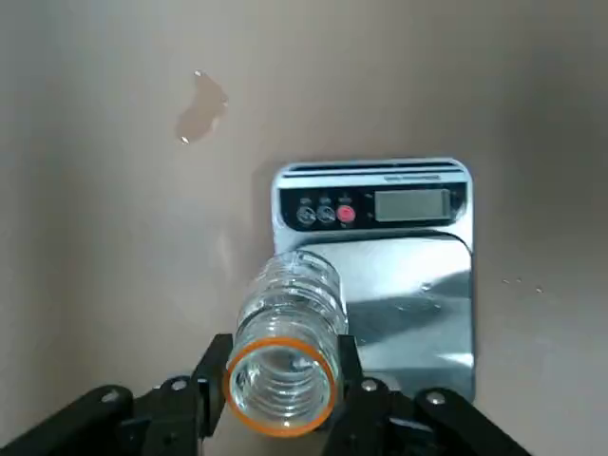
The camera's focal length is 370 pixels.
1. How big is the depth gap between the balance at pixel (418, 294) and the bottle at pixel (290, 313)?
(A) 25.8 centimetres (B) 13.4 centimetres
B
2. Is the gap between the camera and the surface at (361, 91) smaller than 42 centimetres?
(A) Yes (B) No
A
3. Estimate depth: the surface at (521, 204).
(A) 29.3 centimetres (B) 19.7 centimetres
A
